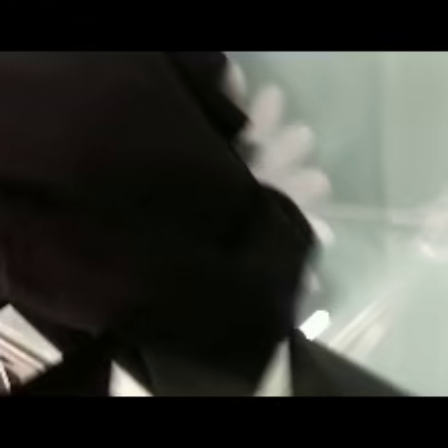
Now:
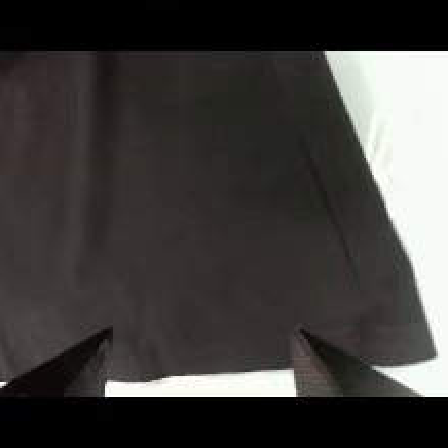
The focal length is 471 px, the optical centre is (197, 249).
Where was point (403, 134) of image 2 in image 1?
out of view
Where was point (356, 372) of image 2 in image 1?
on the gripper
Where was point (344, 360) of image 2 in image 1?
on the gripper
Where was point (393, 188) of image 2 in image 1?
out of view
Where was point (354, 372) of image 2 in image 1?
on the gripper
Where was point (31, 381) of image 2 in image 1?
on the gripper
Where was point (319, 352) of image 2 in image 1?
on the gripper
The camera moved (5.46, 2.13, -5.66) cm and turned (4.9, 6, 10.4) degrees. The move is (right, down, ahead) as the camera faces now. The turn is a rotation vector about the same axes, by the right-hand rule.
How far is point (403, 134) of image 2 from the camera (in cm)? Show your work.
Match in image 1: out of view, so can't triangulate
Estimated depth ≈ 18.0 cm
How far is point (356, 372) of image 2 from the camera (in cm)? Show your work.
Match in image 1: it moves with the camera, so can't triangulate
Estimated depth ≈ 14.8 cm
